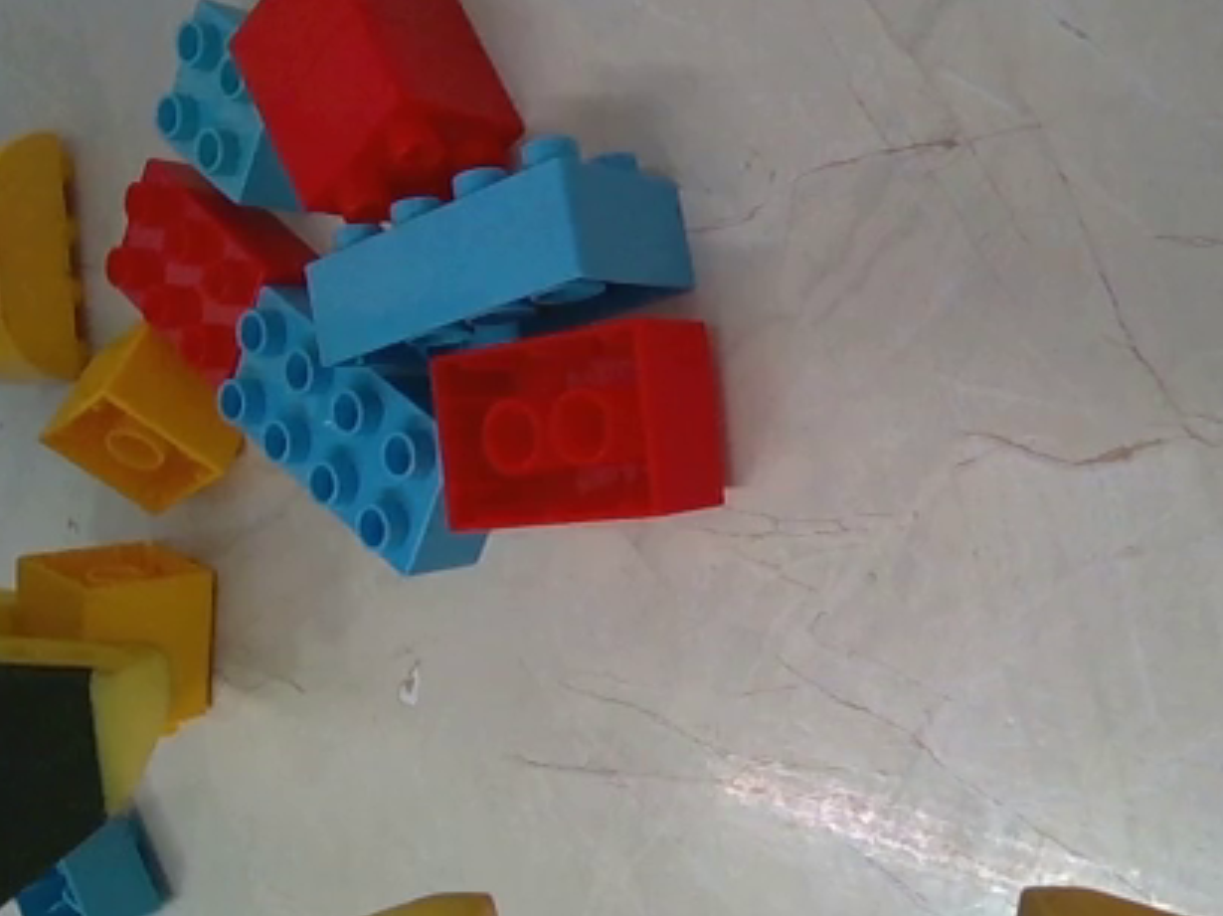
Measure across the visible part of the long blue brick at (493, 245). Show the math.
Physical size ≈ 6.9 cm
Edges: (310, 287), (677, 205)
Size in pixels = √((677 - 310)² + (287 - 205)²) = 376 px
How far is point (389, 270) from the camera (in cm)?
20.2
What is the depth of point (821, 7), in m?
0.188
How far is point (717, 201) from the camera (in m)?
0.202
